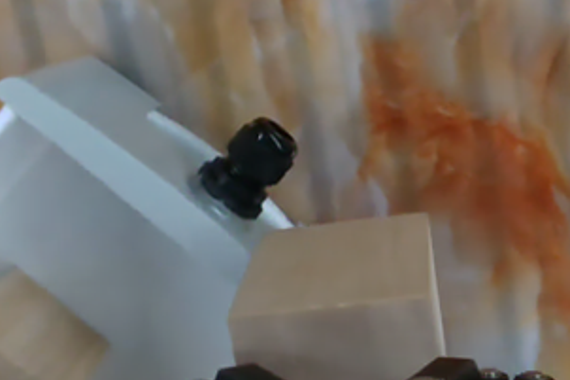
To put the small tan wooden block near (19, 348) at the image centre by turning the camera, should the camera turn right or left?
Left
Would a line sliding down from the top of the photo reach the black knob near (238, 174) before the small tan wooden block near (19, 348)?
Yes
